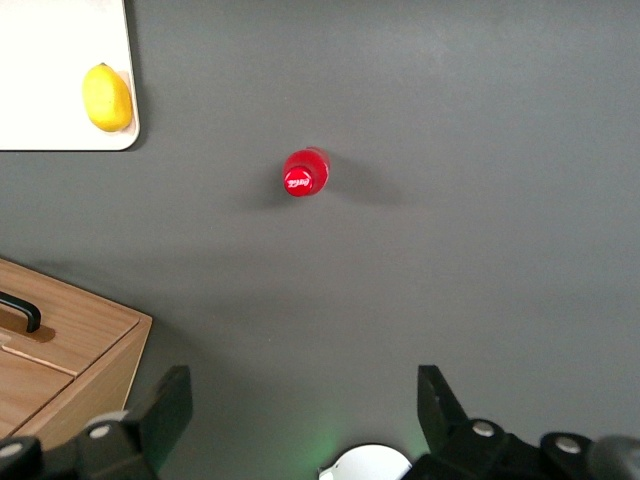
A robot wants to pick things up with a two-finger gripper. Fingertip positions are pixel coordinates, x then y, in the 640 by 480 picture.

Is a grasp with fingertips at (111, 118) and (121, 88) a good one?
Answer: No

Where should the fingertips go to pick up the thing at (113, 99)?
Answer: [[83, 111], [144, 93]]

